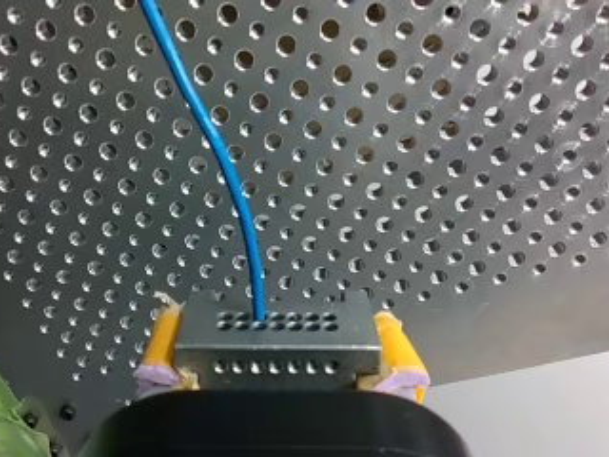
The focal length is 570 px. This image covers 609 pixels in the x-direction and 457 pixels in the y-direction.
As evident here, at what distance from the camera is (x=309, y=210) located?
11.64 inches

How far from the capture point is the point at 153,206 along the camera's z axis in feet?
0.969

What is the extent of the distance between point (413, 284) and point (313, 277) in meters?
0.055

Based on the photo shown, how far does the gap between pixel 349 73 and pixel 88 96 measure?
12.2cm

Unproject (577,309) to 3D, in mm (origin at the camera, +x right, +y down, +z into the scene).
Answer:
(149, 44, 323)

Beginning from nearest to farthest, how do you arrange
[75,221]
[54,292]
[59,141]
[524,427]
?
[59,141] < [75,221] < [54,292] < [524,427]

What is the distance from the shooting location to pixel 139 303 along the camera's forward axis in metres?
0.326

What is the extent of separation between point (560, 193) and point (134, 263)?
0.223m

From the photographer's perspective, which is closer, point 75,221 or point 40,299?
point 75,221

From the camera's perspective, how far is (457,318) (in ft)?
1.075

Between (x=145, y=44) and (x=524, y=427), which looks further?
(x=524, y=427)

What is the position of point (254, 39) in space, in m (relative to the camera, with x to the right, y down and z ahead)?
(-0.022, -0.083, 0.255)

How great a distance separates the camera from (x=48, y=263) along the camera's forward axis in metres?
0.314

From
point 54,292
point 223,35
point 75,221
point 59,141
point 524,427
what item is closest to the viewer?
point 223,35

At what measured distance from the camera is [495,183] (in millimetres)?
287

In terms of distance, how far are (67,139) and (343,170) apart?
137 millimetres

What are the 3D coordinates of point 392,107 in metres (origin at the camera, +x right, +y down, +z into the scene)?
(0.041, -0.056, 0.273)

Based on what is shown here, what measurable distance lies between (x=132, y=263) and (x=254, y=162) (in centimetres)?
9.3

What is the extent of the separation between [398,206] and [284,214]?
5.8 centimetres

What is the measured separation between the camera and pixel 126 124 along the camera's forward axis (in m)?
0.274

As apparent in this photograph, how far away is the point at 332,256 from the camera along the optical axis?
1.022ft

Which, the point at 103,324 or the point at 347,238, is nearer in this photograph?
the point at 347,238

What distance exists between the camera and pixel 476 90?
265 millimetres
